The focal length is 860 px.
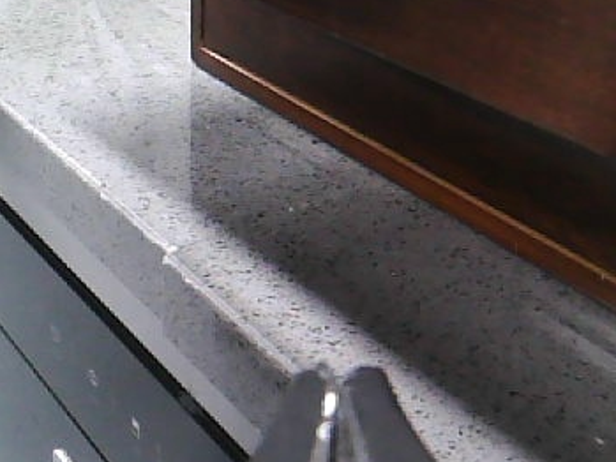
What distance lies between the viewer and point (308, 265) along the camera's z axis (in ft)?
1.141

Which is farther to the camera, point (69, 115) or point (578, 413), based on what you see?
point (69, 115)

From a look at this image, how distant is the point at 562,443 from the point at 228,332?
0.405 ft

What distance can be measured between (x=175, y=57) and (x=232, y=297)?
0.807 feet

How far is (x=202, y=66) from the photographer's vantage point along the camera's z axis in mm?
511

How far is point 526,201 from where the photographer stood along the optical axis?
1.144 ft

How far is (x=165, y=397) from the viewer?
0.406 metres

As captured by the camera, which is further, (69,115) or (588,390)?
(69,115)

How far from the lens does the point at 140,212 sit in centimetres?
37.4

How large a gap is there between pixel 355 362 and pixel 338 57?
0.176 meters

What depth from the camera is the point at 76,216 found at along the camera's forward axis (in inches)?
16.22

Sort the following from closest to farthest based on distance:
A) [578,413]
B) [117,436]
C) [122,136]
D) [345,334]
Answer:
[578,413], [345,334], [122,136], [117,436]

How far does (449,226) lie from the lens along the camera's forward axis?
14.94 inches

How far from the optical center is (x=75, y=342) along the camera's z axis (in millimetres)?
488

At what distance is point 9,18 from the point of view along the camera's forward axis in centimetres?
56.2

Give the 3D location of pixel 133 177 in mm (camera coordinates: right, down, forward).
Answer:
(-80, -25, 398)

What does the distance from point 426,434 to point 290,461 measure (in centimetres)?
19.2

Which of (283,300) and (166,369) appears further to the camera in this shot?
(166,369)

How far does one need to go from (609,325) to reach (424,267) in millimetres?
75

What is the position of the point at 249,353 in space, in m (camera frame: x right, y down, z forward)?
(-0.021, 0.044, 0.313)

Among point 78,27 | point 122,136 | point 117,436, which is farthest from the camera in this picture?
point 78,27

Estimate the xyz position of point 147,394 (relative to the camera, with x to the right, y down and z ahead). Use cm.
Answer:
(-7.7, 7.8, 42.3)

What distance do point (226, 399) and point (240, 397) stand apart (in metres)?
0.012
